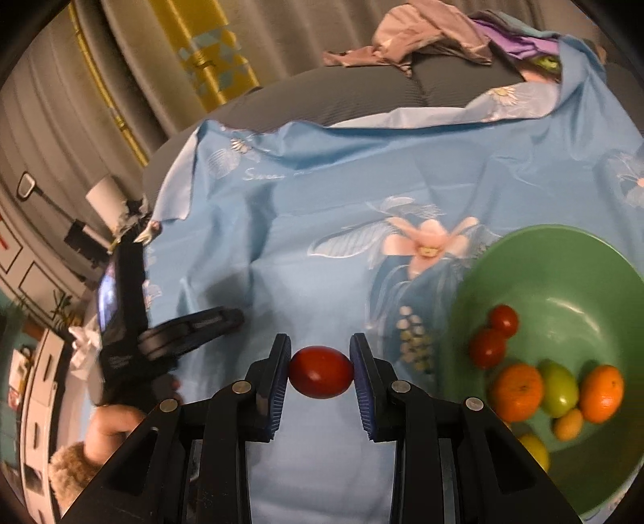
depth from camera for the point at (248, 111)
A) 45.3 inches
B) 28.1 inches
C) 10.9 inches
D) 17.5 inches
D)
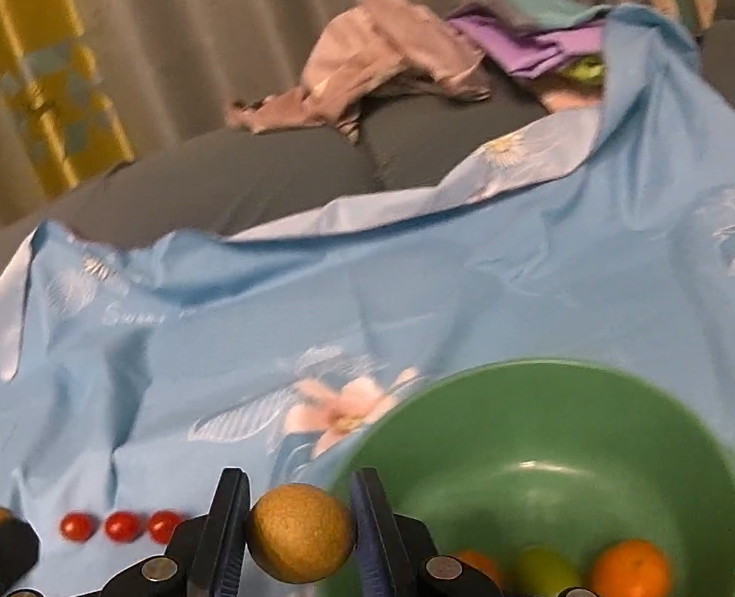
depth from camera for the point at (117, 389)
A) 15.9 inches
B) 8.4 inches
A)
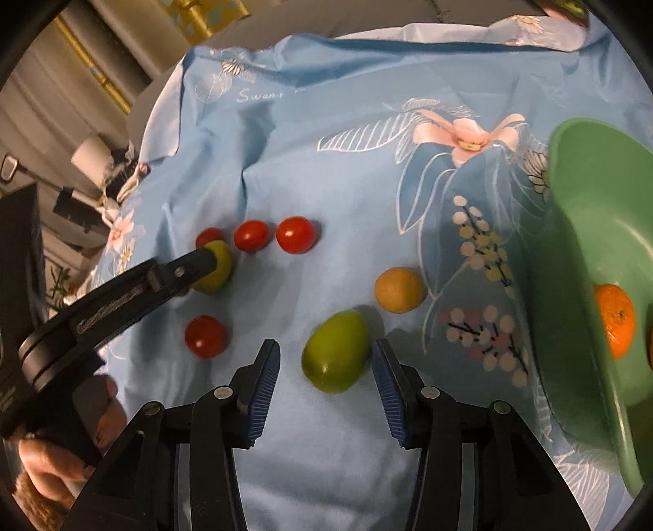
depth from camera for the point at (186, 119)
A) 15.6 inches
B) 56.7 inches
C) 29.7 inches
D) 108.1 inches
A)
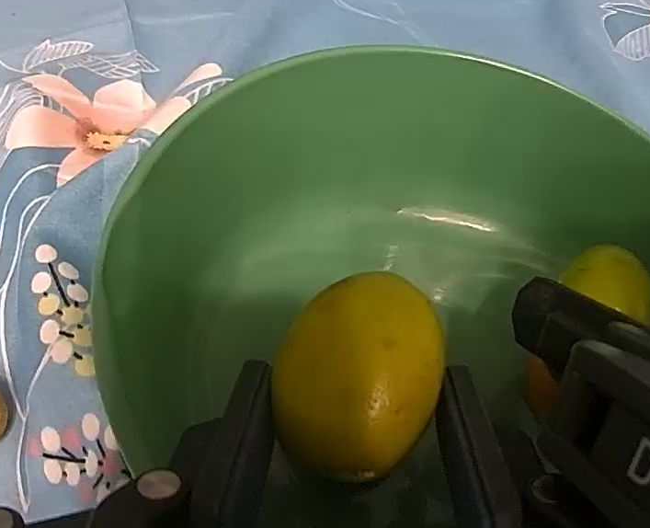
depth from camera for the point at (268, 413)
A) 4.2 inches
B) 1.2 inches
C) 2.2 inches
A)
